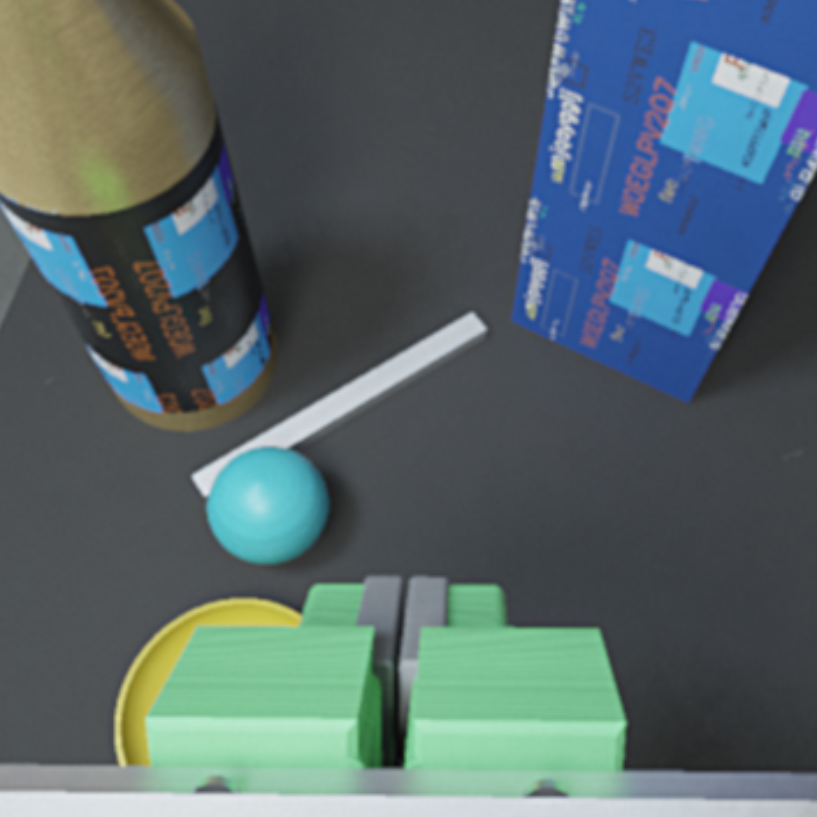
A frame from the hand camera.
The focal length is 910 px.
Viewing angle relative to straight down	28°
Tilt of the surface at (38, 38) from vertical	26°
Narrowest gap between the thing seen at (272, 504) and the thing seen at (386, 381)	0.6 centimeters
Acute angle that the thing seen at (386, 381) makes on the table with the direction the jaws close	36°
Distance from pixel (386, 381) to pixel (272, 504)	8.3 centimeters
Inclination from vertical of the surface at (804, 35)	0°
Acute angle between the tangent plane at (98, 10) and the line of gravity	26°
